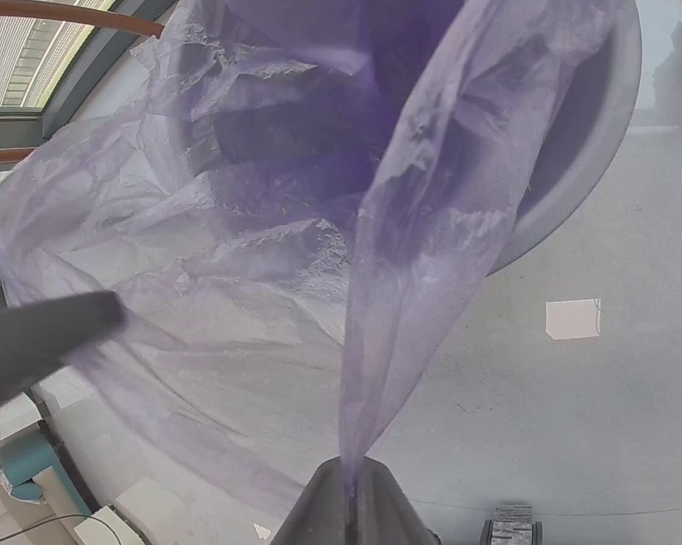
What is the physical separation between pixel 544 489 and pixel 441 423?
0.18 meters

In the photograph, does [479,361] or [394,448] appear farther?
[394,448]

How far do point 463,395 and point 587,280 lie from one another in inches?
7.76

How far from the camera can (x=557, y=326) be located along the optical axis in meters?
0.29

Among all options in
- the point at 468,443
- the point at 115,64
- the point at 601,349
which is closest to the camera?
the point at 601,349

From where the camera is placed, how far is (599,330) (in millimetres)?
273

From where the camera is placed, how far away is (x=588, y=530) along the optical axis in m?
0.29

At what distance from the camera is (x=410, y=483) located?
1.369 feet

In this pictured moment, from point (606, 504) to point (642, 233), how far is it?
0.36 metres

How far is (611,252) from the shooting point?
258 millimetres

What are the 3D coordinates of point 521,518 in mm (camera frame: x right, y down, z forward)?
(230, 310, 295)

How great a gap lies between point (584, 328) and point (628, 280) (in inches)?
2.71

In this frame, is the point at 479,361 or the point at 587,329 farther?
the point at 479,361

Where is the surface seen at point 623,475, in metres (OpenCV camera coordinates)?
(0.364, 0.253, 0.266)

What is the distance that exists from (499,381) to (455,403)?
6.4 centimetres

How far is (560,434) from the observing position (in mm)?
305

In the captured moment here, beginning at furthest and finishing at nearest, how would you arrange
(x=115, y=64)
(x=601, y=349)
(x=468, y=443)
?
(x=115, y=64) → (x=468, y=443) → (x=601, y=349)

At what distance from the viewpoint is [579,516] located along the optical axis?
297mm

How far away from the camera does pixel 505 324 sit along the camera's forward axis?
32.1 cm

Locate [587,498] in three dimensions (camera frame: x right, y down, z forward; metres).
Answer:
(0.336, 0.300, 0.291)

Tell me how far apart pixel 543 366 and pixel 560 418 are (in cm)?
7.6

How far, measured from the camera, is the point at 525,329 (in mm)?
311

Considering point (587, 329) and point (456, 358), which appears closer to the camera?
point (587, 329)
